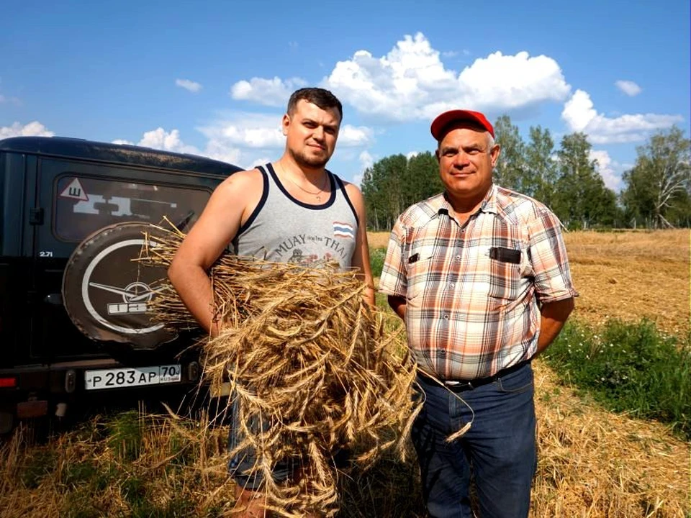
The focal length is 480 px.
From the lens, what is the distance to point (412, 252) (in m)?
2.43

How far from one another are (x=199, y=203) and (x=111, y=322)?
3.95ft

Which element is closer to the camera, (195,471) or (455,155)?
(455,155)

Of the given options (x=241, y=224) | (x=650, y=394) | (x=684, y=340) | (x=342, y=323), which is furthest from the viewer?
(x=684, y=340)

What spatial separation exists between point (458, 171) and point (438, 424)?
1.20 metres

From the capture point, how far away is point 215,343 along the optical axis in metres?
1.85

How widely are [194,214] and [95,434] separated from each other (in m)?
1.80

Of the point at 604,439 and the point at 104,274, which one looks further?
the point at 604,439

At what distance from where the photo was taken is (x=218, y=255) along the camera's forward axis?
2.03 metres

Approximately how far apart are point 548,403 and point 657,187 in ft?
230

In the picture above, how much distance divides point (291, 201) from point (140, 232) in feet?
4.83

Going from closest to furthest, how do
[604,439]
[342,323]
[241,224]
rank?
[342,323], [241,224], [604,439]

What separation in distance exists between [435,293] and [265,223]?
846mm

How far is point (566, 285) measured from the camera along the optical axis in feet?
7.05

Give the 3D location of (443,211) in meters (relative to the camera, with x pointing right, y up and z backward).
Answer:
(0.49, 0.23, -2.38)

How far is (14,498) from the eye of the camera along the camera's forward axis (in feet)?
9.11

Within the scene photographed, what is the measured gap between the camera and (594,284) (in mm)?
14367

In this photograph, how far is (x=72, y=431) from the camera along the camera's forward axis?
11.7 ft

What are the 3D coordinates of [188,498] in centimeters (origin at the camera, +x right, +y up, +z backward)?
(-95, -146, -293)

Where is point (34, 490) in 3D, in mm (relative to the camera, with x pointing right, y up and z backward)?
(-1860, -1383, -2877)

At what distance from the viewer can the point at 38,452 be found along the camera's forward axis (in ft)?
10.9

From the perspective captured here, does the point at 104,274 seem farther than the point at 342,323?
Yes

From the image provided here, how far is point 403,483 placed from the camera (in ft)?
10.5
